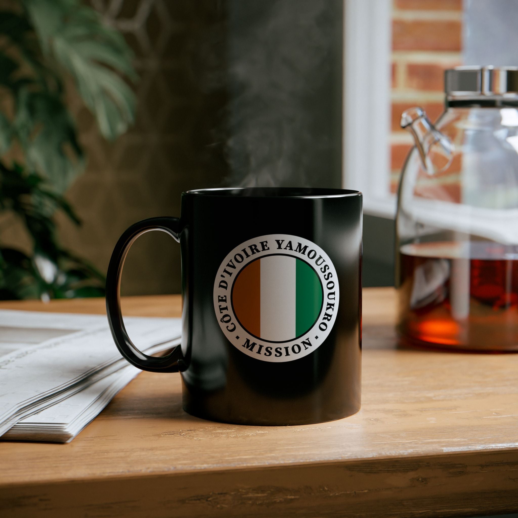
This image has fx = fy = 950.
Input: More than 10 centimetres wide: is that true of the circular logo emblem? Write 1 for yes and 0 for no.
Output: 0
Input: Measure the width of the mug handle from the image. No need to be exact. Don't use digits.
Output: Four centimetres
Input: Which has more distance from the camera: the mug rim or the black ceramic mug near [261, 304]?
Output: The mug rim
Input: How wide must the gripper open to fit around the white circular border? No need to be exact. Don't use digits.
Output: Six centimetres
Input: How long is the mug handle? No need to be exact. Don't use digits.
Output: Seven centimetres
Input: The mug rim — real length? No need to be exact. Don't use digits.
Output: Nine centimetres
